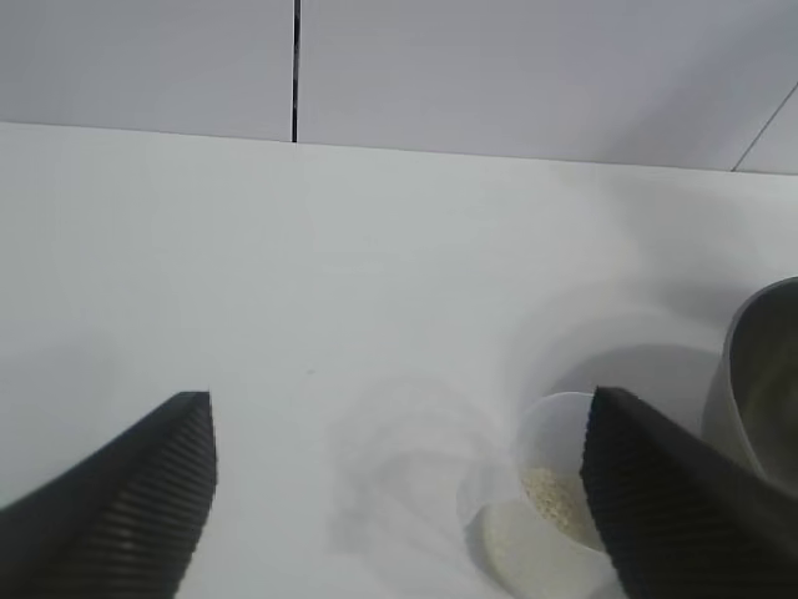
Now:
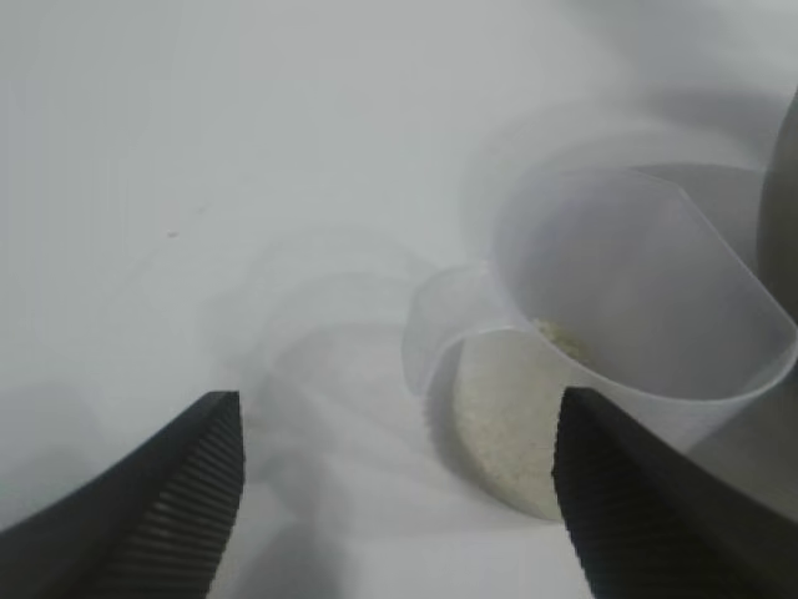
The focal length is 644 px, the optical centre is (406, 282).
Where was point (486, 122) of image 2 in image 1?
[520, 297]
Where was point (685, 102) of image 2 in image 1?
[673, 290]
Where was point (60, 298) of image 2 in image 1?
[229, 414]
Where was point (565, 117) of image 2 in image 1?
[579, 297]
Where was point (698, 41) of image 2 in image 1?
[694, 234]
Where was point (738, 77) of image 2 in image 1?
[720, 270]
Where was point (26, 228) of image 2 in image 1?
[206, 359]
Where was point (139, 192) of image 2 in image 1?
[277, 337]
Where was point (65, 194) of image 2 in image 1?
[230, 334]
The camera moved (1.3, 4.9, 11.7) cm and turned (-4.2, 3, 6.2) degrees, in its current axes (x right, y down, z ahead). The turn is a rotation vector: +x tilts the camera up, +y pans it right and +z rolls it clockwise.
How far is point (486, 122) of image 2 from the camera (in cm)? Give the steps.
Same point in image 1: (520, 297)
Lens distortion: small
With the camera's turn undone = (520, 297) rotated by (4.2, -3, -6.2) degrees = (484, 239)
Disparity in y = 239 - 122 = 117 px
Pixels from centre = 239 - 282 = -43 px
Depth = (focal length * move down - pixels from centre * move ahead) / disparity = (644 * 4.9 - (-43) * 11.7) / 117 = (3155.6 - (-503.1)) / 117 = 3658.7 / 117 = 31.3 cm
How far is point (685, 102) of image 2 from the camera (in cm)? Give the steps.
Same point in image 1: (673, 290)
Lens distortion: small
With the camera's turn undone = (673, 290) rotated by (4.2, -3, -6.2) degrees = (632, 216)
Disparity in y = 216 - 102 = 114 px
Pixels from centre = 216 - 282 = -66 px
Depth = (focal length * move down - pixels from centre * move ahead) / disparity = (644 * 4.9 - (-66) * 11.7) / 114 = (3155.6 - (-772.2)) / 114 = 3927.8 / 114 = 34.5 cm
